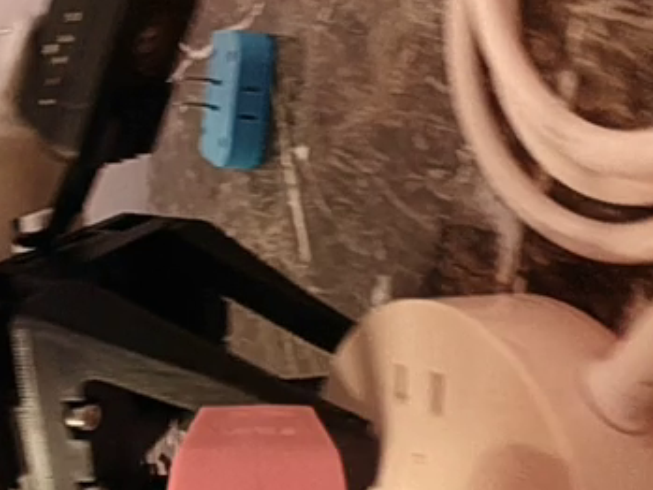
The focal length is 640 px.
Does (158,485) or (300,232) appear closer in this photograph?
(158,485)

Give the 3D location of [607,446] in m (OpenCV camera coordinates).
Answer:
(0.042, 0.028, 0.085)

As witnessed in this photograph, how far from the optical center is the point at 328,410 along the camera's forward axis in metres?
0.128

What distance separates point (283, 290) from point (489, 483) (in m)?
0.089

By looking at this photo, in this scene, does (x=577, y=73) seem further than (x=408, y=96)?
No

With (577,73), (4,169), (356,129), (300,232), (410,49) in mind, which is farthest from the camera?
(300,232)

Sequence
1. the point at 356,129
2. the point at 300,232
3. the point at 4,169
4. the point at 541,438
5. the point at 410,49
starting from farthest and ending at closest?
the point at 300,232 > the point at 356,129 > the point at 410,49 > the point at 4,169 > the point at 541,438

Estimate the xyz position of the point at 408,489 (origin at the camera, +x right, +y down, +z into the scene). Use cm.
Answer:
(1.7, 4.7, 11.9)

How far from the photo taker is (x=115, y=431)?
13.6 centimetres

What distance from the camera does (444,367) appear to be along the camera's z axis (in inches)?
4.40

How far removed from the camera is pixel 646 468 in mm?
85

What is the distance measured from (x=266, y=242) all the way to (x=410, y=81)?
124 mm

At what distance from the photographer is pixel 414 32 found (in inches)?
6.81

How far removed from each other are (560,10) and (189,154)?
329mm

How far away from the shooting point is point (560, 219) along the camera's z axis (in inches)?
4.59

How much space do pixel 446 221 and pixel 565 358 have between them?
2.70 inches

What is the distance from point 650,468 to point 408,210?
0.105 metres

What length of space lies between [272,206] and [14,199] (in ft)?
0.452

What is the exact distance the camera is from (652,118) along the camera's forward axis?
0.103 metres

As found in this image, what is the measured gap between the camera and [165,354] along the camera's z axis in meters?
0.125

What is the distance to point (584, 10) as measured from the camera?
11.6 centimetres

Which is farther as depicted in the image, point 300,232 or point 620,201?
point 300,232

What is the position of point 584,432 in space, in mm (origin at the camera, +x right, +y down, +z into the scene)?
(38, 26, 86)
